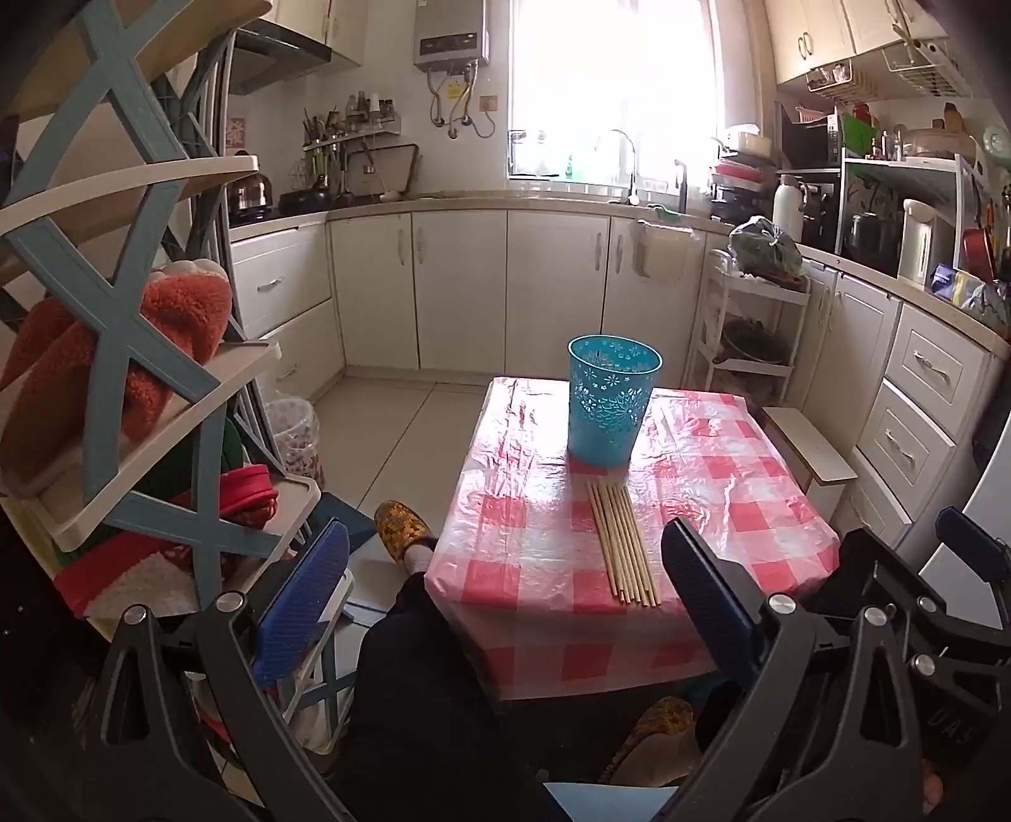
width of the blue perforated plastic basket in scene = 0.107 m.
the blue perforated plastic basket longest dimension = 0.194 m.
